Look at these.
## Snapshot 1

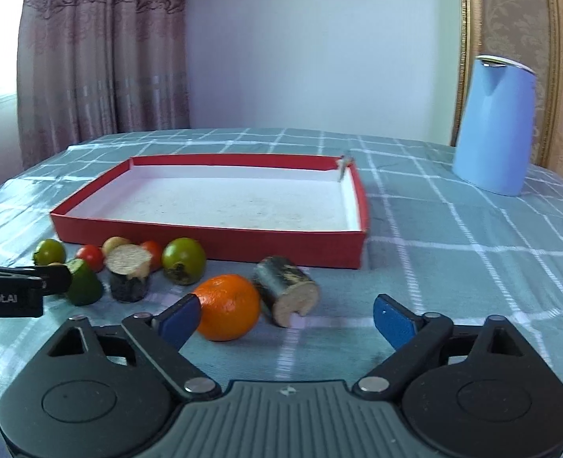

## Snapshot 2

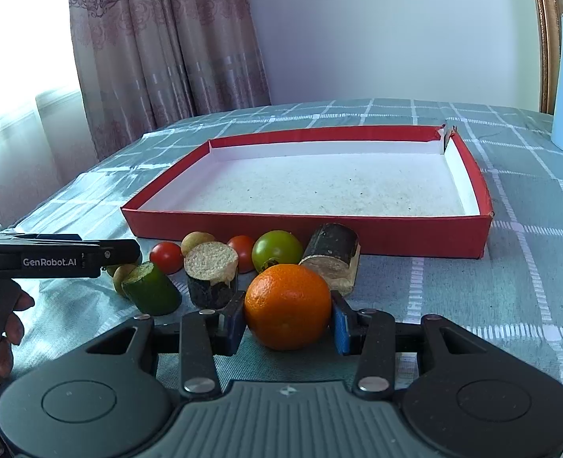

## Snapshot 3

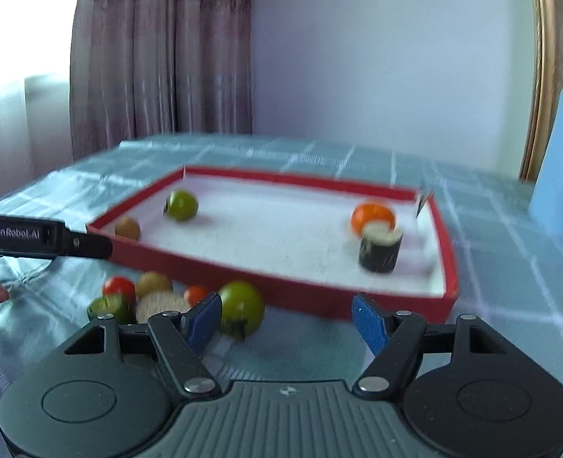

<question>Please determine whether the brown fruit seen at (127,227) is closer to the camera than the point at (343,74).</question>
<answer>yes</answer>
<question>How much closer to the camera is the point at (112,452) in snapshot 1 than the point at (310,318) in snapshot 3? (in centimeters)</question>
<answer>17.0</answer>
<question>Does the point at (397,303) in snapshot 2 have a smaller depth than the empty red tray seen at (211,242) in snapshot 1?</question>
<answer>yes</answer>
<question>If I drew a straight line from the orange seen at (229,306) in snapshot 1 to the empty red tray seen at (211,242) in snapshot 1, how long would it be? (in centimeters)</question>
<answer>8.9</answer>
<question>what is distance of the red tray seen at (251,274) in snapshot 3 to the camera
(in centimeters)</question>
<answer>20.1</answer>
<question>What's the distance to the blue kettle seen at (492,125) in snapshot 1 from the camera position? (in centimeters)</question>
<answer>37.9</answer>
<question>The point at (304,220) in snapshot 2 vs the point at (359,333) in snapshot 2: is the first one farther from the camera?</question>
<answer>yes</answer>
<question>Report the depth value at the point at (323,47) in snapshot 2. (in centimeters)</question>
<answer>110.1</answer>
